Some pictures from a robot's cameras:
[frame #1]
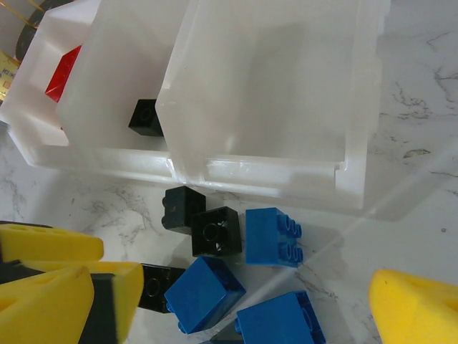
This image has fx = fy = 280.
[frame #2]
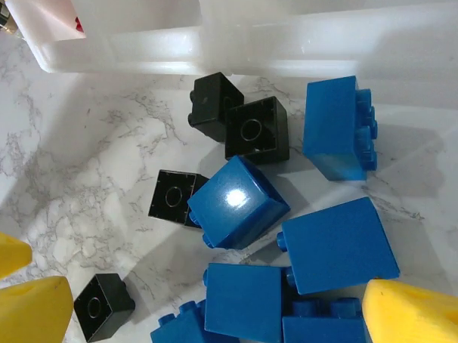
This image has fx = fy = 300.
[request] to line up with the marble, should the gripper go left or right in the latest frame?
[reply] left
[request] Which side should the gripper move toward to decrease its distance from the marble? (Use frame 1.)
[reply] right
